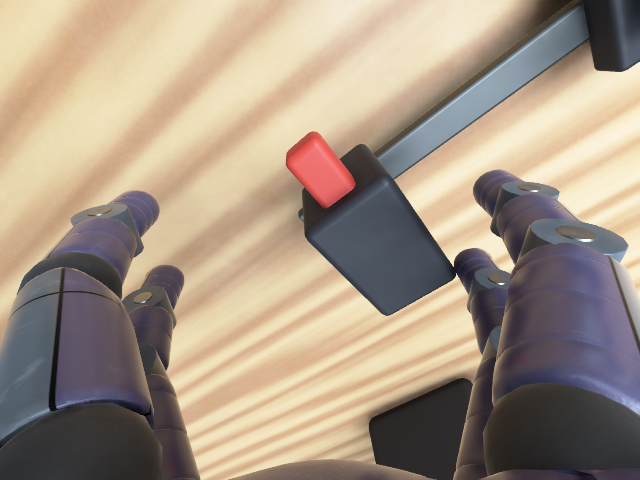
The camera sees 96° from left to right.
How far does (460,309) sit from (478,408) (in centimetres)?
28.9

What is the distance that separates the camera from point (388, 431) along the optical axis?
1.418ft

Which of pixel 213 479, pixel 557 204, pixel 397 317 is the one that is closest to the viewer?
pixel 557 204

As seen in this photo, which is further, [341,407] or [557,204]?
[341,407]

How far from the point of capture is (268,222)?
0.261 m

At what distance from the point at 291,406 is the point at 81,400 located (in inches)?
17.86

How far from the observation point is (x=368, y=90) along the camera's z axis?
209 mm

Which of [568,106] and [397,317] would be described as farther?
[397,317]

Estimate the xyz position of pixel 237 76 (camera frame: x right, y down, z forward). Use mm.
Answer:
(-57, -112, 197)

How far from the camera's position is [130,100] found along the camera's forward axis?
200mm

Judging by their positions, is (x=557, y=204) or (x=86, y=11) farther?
(x=86, y=11)

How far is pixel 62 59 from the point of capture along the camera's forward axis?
0.185 m

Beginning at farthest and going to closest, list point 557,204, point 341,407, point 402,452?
1. point 341,407
2. point 402,452
3. point 557,204

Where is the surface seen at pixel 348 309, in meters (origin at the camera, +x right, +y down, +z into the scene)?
(0.033, 0.080, 0.331)

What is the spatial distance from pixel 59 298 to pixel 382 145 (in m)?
0.218

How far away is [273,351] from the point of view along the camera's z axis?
36.1 centimetres

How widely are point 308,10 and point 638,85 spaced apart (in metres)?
0.257

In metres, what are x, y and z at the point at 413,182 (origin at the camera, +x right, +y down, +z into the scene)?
(0.082, -0.050, 0.251)

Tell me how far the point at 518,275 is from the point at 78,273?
111mm

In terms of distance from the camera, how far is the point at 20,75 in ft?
0.615

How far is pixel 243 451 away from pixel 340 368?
0.277 meters

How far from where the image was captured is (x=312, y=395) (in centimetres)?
42.3

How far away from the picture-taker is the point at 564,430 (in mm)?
36
